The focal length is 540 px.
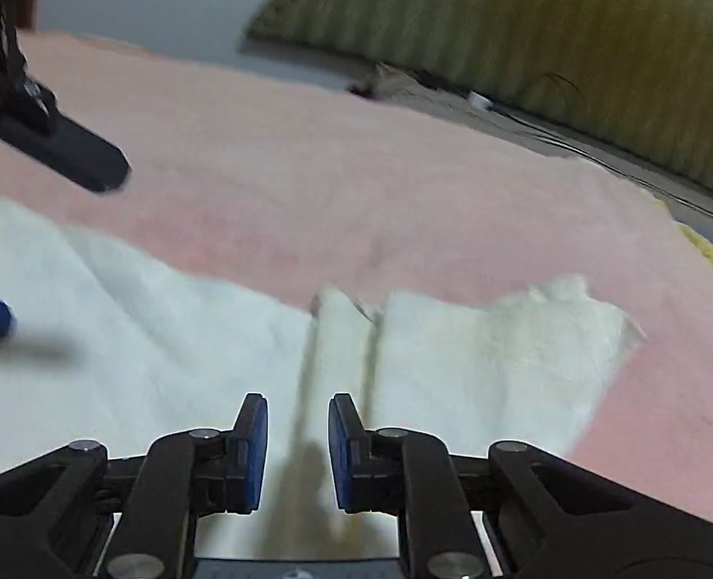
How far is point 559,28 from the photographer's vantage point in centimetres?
134.3

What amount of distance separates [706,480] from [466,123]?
3.477 feet

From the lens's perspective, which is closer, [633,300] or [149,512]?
[149,512]

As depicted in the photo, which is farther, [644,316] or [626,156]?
[626,156]

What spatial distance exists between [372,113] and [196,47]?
3.521 feet

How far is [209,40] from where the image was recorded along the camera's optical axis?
148.4 cm

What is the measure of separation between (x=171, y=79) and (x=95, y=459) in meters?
0.65

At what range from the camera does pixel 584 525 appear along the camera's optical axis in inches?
2.56

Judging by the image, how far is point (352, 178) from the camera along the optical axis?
489 mm

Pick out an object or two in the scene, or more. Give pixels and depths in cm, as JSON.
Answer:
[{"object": "pink blanket", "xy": [303, 186], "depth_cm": 44.4}]

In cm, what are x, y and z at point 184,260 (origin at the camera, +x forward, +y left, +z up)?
(30.2, 9.9, 1.7)

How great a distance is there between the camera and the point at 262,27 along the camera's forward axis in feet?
4.67

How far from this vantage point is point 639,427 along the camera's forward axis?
0.30 meters

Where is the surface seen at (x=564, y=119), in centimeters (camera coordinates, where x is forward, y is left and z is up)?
(147.4, -62.4, 49.8)

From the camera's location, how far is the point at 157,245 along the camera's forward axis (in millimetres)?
310

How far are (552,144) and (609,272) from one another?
0.92m

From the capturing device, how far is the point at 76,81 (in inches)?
21.83

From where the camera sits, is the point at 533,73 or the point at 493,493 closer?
the point at 493,493
